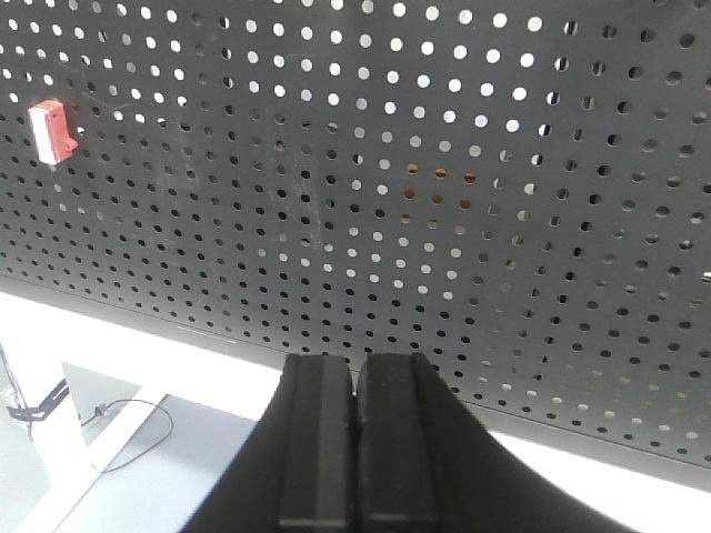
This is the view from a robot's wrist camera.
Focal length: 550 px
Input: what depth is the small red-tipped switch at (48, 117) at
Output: ~35.5 centimeters
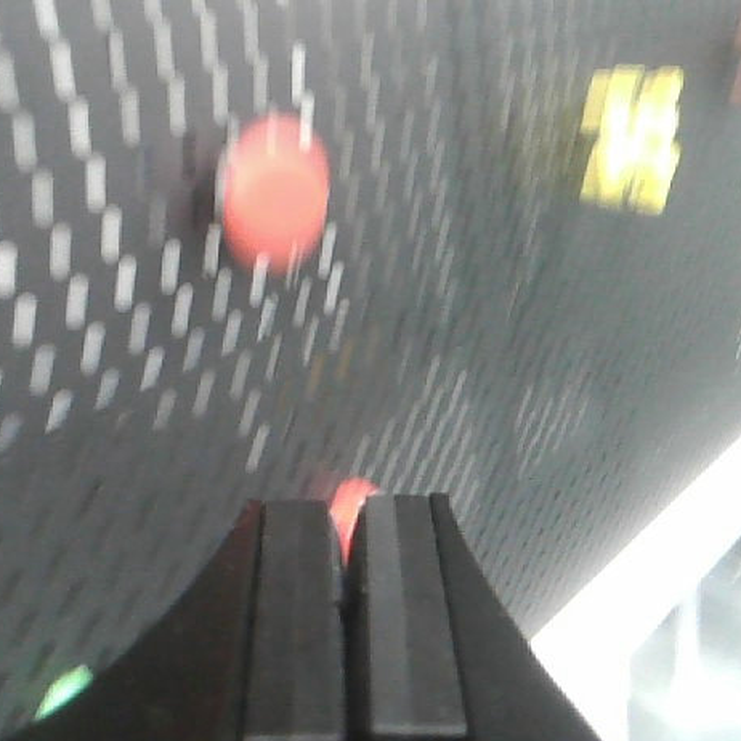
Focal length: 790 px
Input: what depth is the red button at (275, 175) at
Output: ~23.8 centimeters
